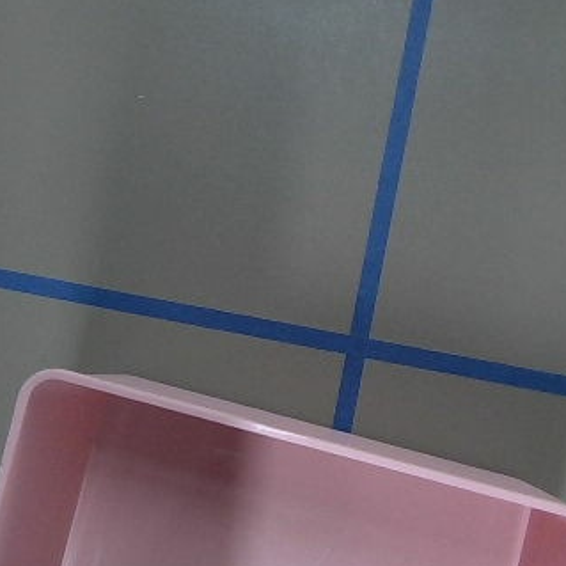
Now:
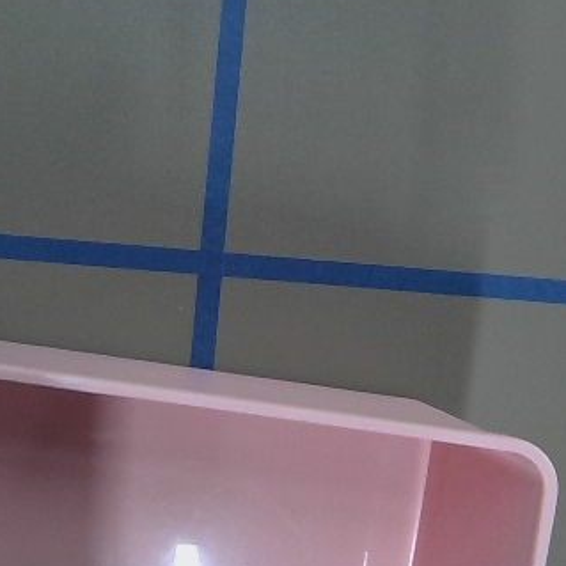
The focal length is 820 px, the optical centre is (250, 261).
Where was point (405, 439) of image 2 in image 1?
[509, 504]
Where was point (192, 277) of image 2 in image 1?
[341, 356]
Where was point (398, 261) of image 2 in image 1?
[513, 361]
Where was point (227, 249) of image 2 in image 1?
[372, 336]
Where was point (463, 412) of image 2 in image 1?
[560, 494]
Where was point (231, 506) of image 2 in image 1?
[355, 548]
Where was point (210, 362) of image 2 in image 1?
[349, 427]
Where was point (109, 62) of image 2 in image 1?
[292, 180]
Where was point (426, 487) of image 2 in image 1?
[522, 554]
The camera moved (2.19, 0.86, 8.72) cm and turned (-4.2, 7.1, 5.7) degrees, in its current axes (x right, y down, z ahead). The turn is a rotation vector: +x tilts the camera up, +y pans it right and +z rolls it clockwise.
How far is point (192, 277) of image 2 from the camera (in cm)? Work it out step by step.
Match in image 1: (341, 356)
Lens distortion: small
Without the rotation = (341, 356) rotated by (4.2, -7.1, -5.7) degrees = (245, 291)
Shift in x = 245 - 192 = 53 px
Pixels from centre = 245 - 250 = -5 px
Depth = (focal length × move right - pixels from centre × move ahead) / shift = (820 × 2.19 - (-5) × 8.72) / 53 = (1795.8 - (-43.6)) / 53 = 1839.4 / 53 = 34.7 cm
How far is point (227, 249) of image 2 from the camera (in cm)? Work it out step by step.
Match in image 1: (372, 336)
Lens distortion: small
Without the rotation = (372, 336) rotated by (4.2, -7.1, -5.7) degrees = (273, 268)
Shift in x = 273 - 227 = 46 px
Pixels from centre = 273 - 250 = 23 px
Depth = (focal length × move right - pixels from centre × move ahead) / shift = (820 × 2.19 - 23 × 8.72) / 46 = (1795.8 - 200.56) / 46 = 1595.24 / 46 = 34.7 cm
